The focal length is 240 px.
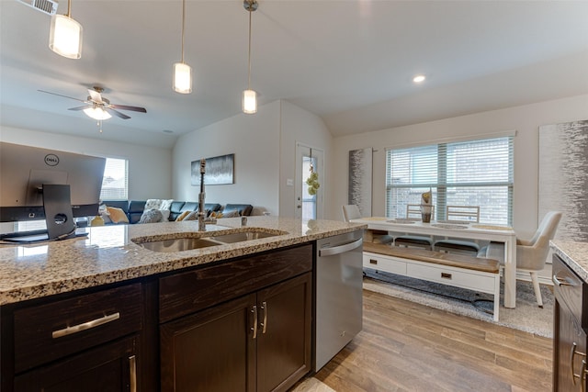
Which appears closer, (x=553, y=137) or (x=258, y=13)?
(x=258, y=13)

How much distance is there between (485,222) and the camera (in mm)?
3699

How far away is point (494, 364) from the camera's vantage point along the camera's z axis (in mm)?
1592

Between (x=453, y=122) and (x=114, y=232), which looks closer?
(x=114, y=232)

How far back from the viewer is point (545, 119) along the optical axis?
325cm

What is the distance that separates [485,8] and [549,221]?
2.07m

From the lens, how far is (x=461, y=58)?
278 centimetres

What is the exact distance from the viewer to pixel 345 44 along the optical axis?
2.58 meters

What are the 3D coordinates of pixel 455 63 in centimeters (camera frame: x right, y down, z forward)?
(197, -162, 290)

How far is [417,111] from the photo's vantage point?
4.09 meters

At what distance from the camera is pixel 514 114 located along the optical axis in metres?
3.47

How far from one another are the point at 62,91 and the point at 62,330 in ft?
15.9

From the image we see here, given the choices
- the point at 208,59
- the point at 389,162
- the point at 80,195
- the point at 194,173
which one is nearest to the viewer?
the point at 80,195

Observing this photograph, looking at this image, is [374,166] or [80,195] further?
[374,166]

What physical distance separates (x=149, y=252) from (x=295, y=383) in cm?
111

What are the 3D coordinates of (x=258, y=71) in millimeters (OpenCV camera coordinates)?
(-467, -1649, 3129)

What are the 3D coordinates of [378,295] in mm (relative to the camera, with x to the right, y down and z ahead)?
(958, 1130, 2701)

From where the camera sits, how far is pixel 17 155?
1042mm

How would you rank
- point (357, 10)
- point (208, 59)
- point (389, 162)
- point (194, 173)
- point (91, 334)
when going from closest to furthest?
1. point (91, 334)
2. point (357, 10)
3. point (208, 59)
4. point (389, 162)
5. point (194, 173)

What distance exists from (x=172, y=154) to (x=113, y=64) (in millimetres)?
4292

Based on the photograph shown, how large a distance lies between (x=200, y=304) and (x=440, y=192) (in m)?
4.39

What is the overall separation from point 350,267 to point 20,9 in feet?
11.7

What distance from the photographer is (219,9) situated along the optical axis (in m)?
2.11
